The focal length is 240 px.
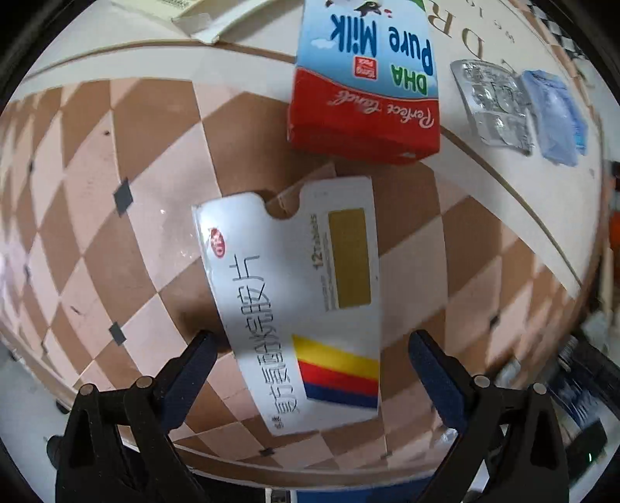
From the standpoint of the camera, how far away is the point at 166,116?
0.202ft

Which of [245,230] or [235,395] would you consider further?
[235,395]

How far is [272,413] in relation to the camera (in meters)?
0.102

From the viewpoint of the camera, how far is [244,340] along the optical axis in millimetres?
88

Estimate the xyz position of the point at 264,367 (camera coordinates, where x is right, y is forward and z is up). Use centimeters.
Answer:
(-2.0, 9.3, -4.5)

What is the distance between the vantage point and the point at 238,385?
96 mm

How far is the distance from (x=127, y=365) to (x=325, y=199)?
0.416 feet

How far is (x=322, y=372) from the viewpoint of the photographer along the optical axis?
97 mm

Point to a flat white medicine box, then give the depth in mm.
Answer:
(298, 305), 86 mm

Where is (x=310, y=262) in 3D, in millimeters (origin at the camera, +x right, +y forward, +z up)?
(-1, 82, 0)

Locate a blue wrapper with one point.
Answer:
(558, 115)

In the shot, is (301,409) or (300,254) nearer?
(300,254)

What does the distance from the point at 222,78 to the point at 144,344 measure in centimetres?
11.6

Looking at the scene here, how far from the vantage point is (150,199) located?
0.070 metres

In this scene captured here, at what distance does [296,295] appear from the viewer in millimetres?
85

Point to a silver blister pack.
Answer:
(492, 104)

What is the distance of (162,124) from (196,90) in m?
0.017

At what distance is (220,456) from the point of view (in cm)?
11.8

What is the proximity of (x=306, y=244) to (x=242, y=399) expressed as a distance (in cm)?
8.2
